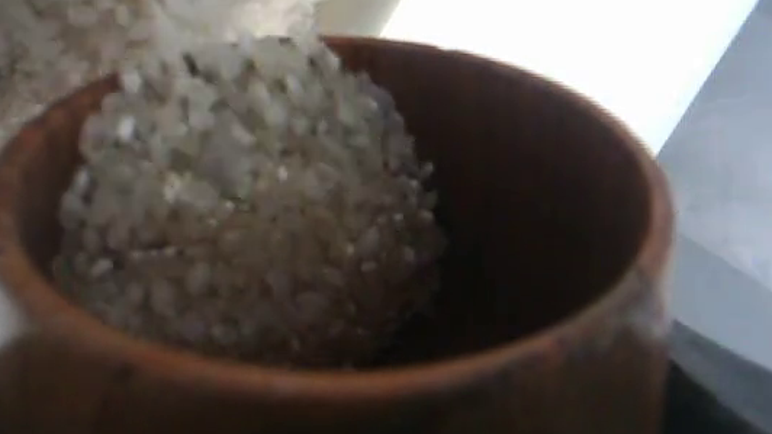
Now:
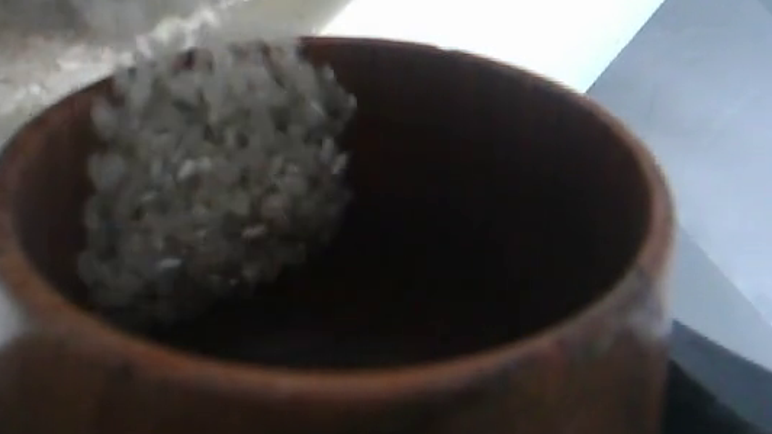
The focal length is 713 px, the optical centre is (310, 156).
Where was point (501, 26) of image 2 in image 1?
hidden
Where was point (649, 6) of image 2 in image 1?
[704, 65]
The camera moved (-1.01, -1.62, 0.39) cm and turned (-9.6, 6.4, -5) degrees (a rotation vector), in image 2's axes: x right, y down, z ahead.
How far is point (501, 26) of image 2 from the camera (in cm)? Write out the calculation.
Match in image 1: hidden, so can't triangulate
Depth by eye ≈ 29.9 cm
